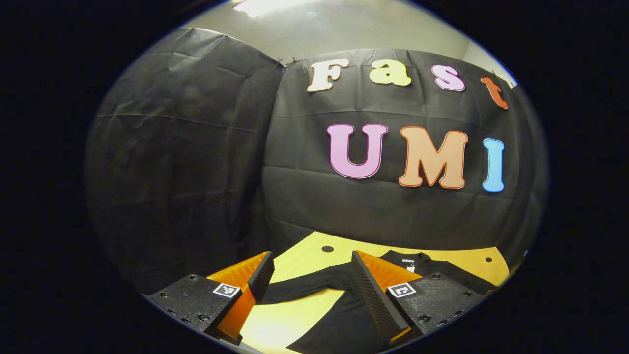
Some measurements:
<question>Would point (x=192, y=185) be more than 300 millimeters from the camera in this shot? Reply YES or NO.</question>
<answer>YES</answer>
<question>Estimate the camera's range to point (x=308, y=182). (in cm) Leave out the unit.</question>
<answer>89.0</answer>
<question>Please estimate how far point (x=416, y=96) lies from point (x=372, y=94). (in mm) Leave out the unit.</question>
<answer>252</answer>
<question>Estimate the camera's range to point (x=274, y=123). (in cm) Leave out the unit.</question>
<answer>103.2</answer>
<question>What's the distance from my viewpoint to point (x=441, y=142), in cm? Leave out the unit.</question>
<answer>53.7</answer>
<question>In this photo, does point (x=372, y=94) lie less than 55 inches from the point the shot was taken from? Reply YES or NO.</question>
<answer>YES</answer>
